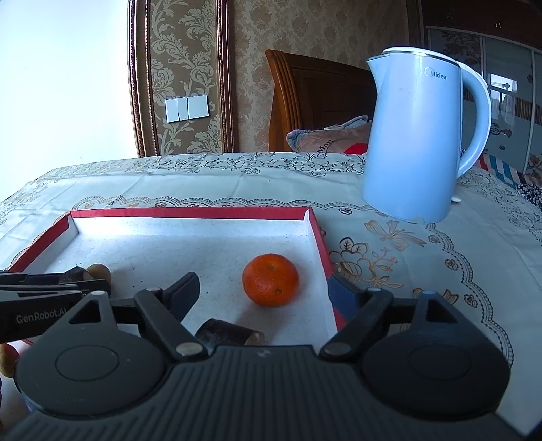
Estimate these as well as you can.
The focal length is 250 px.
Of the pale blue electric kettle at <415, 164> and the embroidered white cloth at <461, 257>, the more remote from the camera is the pale blue electric kettle.
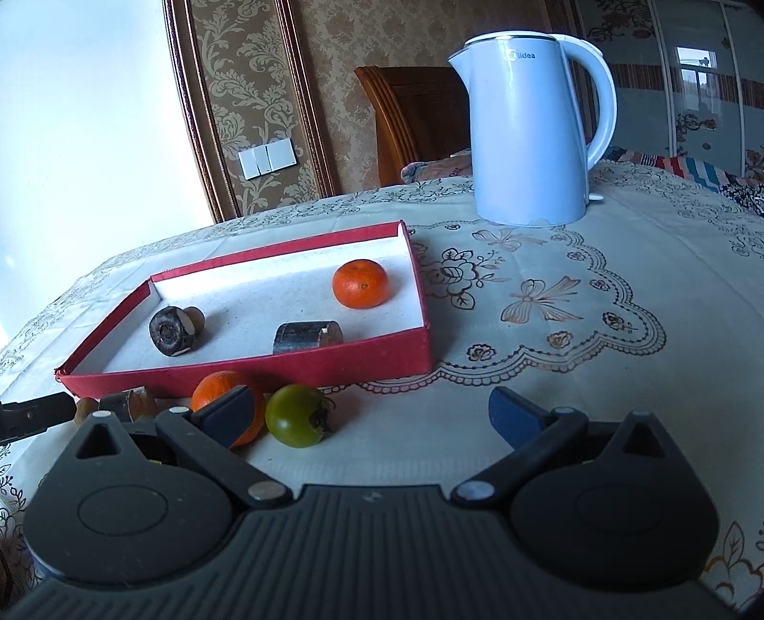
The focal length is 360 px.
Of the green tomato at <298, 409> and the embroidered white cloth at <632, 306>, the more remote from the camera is the embroidered white cloth.
